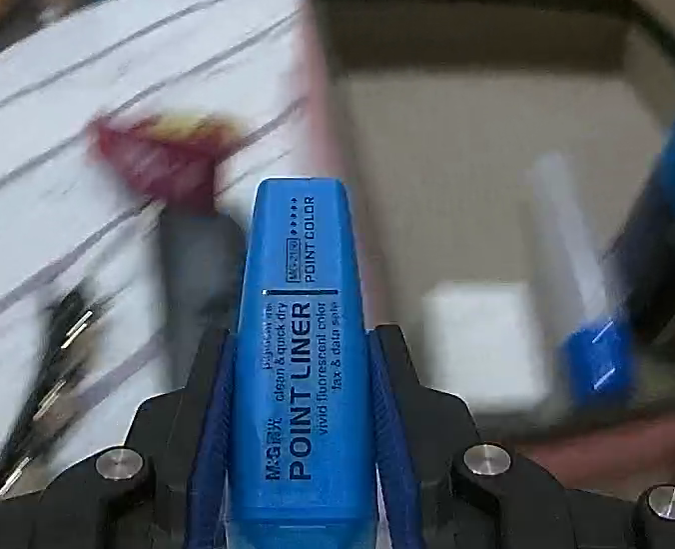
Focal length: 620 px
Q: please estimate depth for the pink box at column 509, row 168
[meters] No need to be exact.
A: 0.32
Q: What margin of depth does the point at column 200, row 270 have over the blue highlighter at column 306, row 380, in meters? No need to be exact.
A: 0.13
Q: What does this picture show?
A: A gripper holds a blue Point Liner highlighter above a white wood-look surface, with a box containing a few blurry items on the right.
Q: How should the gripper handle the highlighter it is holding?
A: Keep a steady, gentle grip on both sides of its body so it doesn't slip.
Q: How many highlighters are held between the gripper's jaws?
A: Just one.
